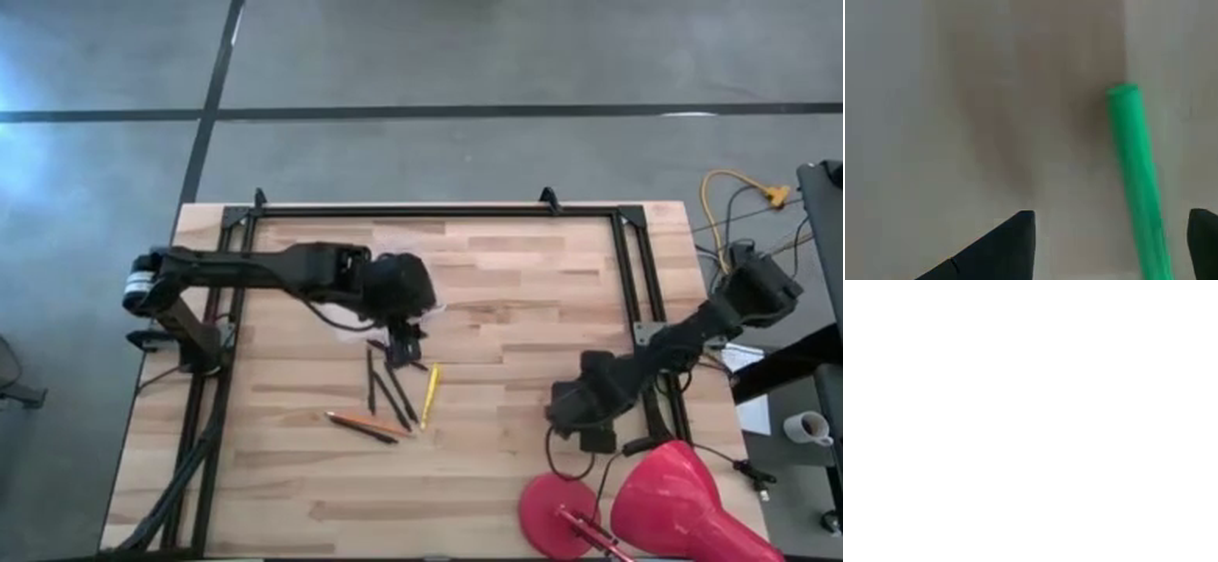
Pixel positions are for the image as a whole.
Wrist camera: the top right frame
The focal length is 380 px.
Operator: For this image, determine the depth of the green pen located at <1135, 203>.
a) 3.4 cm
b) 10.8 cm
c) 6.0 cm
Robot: b) 10.8 cm
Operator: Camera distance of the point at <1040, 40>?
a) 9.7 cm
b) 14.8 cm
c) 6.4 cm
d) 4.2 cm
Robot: a) 9.7 cm
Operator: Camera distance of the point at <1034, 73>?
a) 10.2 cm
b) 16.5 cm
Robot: a) 10.2 cm
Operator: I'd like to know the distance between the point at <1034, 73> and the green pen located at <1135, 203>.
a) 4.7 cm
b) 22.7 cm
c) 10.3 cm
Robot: a) 4.7 cm
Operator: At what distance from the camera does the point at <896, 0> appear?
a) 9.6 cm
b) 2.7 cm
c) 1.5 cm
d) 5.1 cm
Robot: a) 9.6 cm
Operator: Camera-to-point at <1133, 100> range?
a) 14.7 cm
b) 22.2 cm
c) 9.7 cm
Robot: c) 9.7 cm
